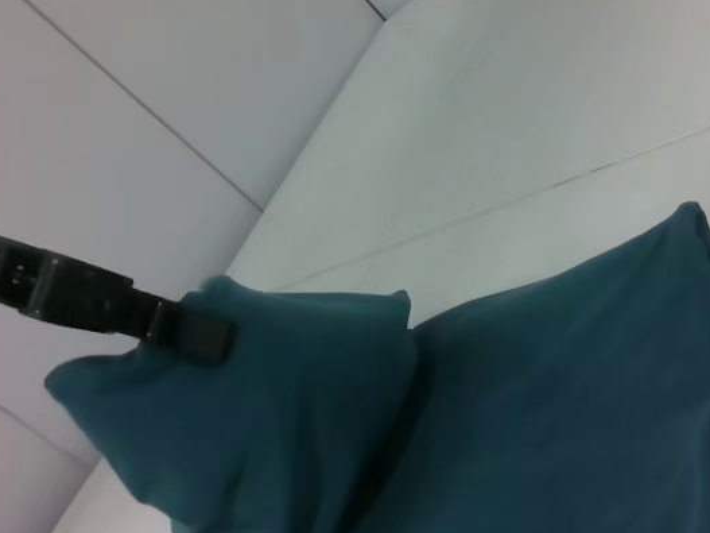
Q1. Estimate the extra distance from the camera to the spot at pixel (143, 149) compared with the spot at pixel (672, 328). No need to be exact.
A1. Approx. 68cm

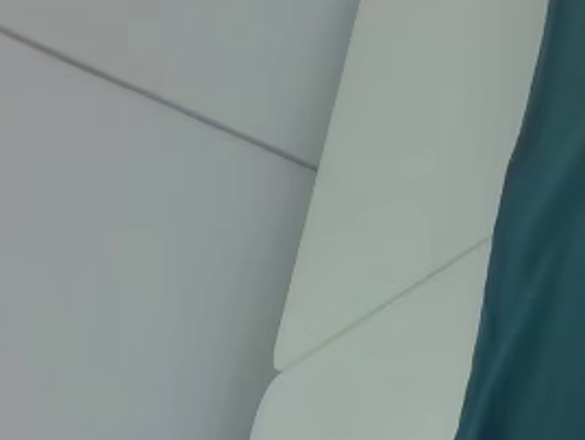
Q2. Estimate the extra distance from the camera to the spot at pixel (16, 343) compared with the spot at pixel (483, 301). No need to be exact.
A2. Approx. 34cm

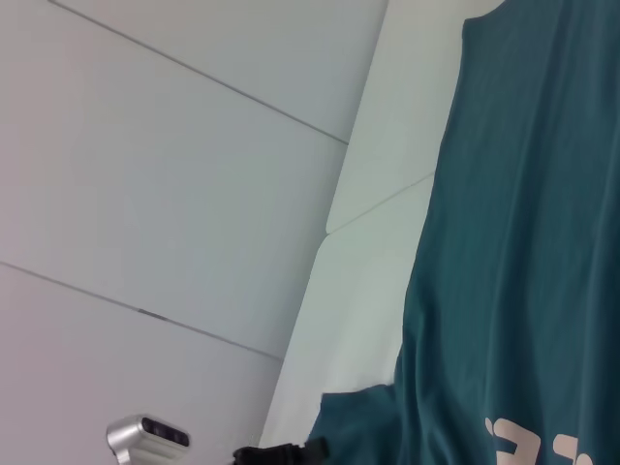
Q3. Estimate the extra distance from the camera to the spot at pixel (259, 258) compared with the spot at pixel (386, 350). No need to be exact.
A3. Approx. 38cm

